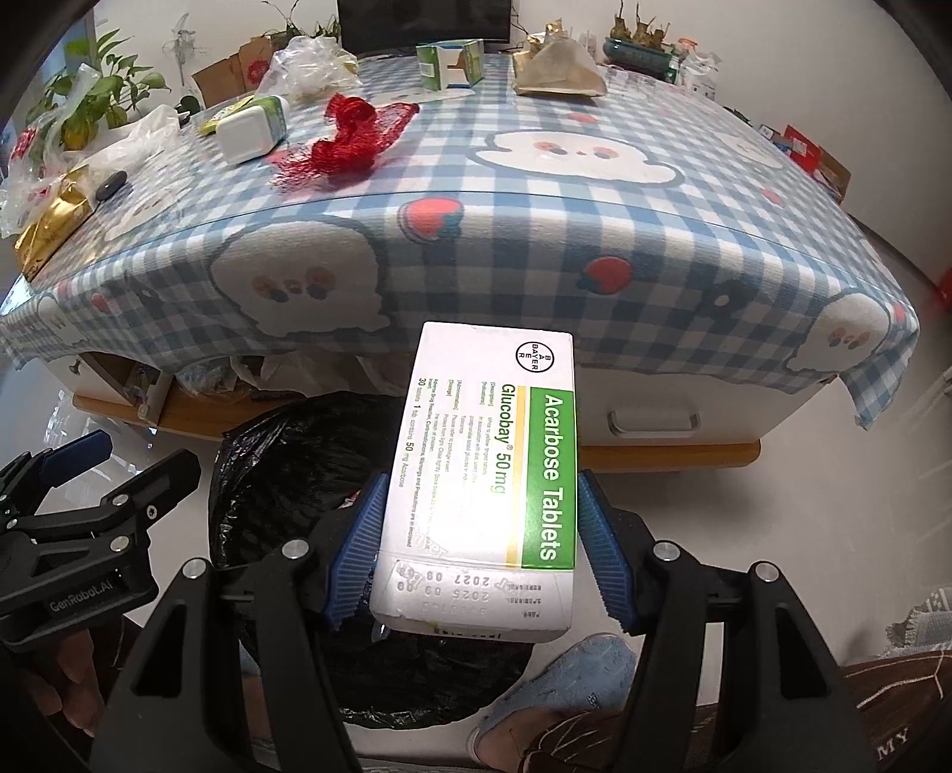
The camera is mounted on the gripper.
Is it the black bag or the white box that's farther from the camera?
black bag
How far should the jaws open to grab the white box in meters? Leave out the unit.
0.059
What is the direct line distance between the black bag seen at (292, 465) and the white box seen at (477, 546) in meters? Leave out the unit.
0.280
